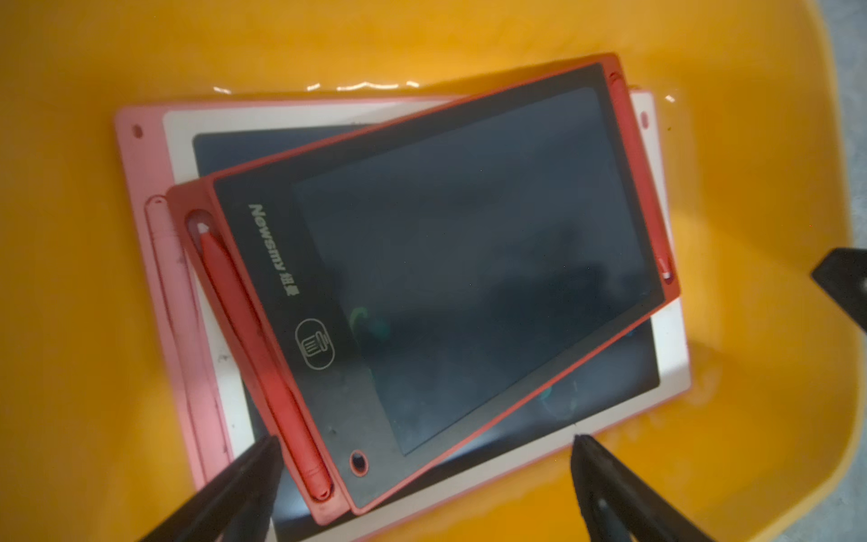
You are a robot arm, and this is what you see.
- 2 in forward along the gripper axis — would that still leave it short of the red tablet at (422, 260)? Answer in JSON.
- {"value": true}
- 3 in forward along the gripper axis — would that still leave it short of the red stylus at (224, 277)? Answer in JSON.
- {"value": false}
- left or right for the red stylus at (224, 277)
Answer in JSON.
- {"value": "left"}
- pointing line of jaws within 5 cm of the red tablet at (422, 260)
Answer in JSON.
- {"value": true}
